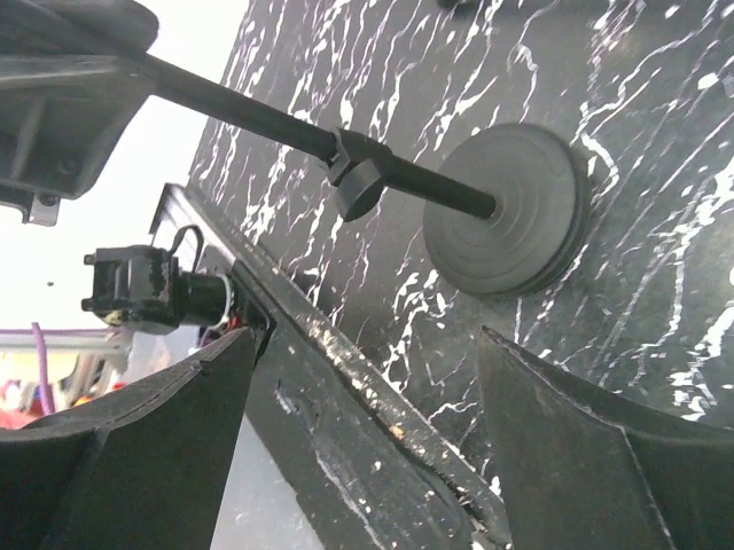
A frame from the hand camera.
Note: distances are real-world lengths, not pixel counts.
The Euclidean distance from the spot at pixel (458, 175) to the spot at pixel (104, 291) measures 13.4 inches.
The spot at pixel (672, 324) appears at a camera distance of 8.8 inches.
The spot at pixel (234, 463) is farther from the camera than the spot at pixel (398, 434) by 5.5 inches.
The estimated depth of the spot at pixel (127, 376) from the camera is 30.1 inches.
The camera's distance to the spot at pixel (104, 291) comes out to 16.6 inches.
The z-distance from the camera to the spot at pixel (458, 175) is 12.6 inches.
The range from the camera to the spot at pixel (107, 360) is 30.4 inches.
